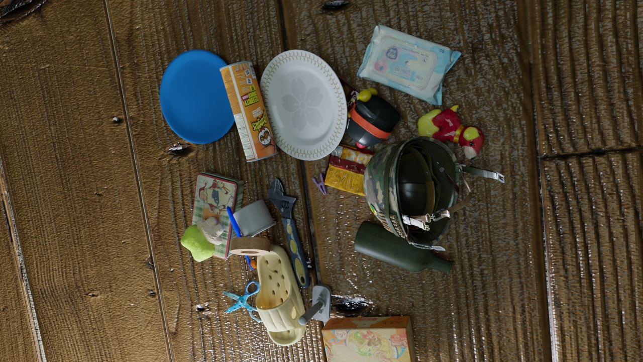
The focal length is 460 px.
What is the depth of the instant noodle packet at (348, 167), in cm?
101.3
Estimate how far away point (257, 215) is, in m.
1.071
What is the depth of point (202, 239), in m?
1.096
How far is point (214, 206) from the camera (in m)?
1.125
